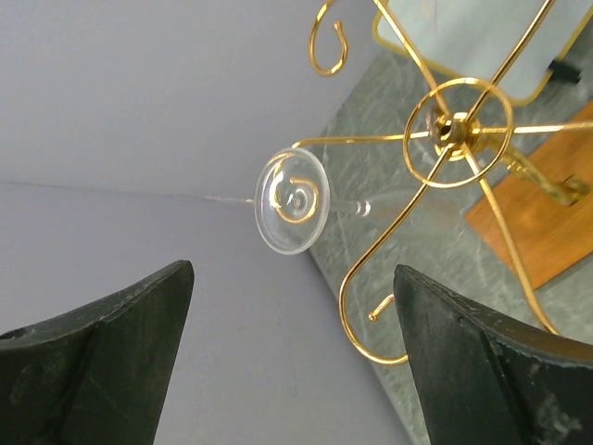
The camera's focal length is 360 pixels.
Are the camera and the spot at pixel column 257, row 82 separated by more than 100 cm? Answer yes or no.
no
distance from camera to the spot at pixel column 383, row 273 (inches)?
23.2 in
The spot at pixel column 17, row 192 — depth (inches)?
19.6 in
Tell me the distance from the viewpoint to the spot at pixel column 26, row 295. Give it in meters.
0.418 m
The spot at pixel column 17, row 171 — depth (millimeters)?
498 mm
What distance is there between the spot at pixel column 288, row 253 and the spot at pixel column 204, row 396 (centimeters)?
30.4 cm
